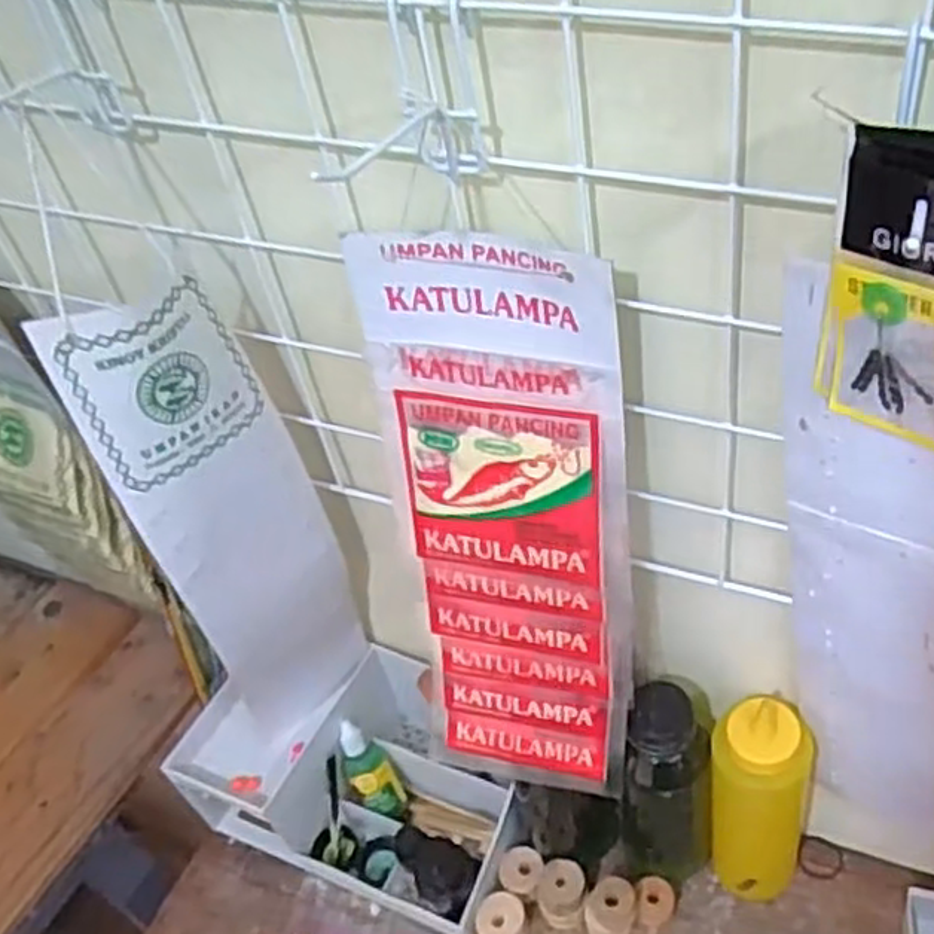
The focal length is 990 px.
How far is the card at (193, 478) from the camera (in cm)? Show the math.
Endpoints: (100, 308), (321, 702)
True size: about 26.8 cm
Size in the image = sqrt((321 - 100)^2 + (702 - 308)^2) = 452 px
Depth = focal length * true size / size in the image = 990 * 26.8 / 452 = 58.7 cm
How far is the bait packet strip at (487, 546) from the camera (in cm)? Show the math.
Endpoints: (472, 233), (538, 782)
True size: about 28.1 cm
Size in the image = sqrt((538 - 472)^2 + (782 - 233)^2) = 553 px
Depth = focal length * true size / size in the image = 990 * 28.1 / 553 = 50.3 cm
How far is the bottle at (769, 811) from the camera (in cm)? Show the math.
Endpoints: (766, 694), (756, 902)
True size: about 13.5 cm
Size in the image = sqrt((766 - 756)^2 + (902 - 694)^2) = 208 px
Depth = focal length * true size / size in the image = 990 * 13.5 / 208 = 64.3 cm
